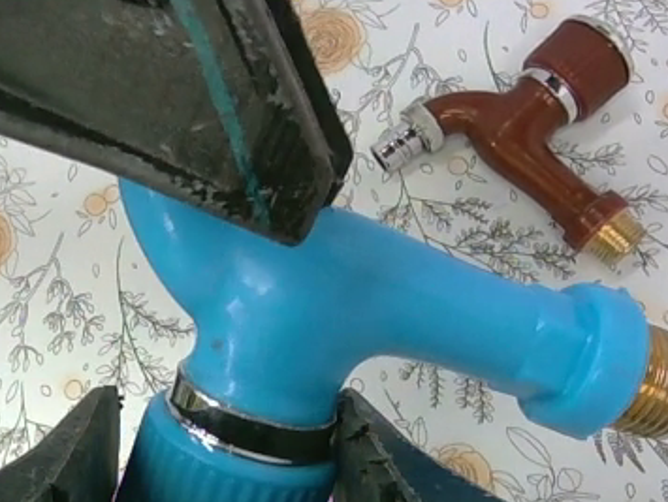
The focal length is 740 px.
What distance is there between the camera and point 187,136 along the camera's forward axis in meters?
0.10

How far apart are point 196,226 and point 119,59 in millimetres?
33

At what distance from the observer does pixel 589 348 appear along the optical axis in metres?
0.13

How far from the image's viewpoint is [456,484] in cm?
9.6

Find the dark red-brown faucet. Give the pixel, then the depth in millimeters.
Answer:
[522, 130], 324 millimeters

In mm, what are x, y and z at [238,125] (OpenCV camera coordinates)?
(-13, -16, 97)

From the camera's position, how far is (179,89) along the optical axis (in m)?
0.10

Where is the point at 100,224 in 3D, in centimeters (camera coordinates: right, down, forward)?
(-11.4, -1.3, 35.3)

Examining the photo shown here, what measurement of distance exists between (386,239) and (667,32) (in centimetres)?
28.8

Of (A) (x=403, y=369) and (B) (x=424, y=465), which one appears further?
(A) (x=403, y=369)

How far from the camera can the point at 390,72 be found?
370 millimetres

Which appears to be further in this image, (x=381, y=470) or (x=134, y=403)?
(x=134, y=403)

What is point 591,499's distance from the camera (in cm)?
28.7

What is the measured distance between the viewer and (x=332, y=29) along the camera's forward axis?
38.4cm

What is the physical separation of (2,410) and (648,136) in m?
0.31

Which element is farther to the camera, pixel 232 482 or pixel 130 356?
pixel 130 356

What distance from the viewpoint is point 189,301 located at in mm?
123

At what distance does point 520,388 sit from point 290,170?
65 mm
